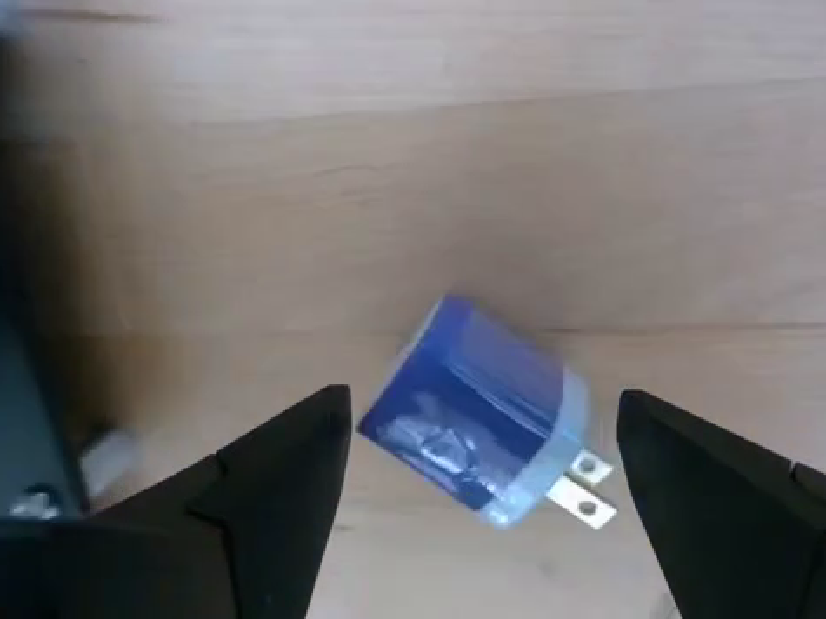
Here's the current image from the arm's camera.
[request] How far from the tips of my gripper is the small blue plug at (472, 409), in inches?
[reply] 0.5 in
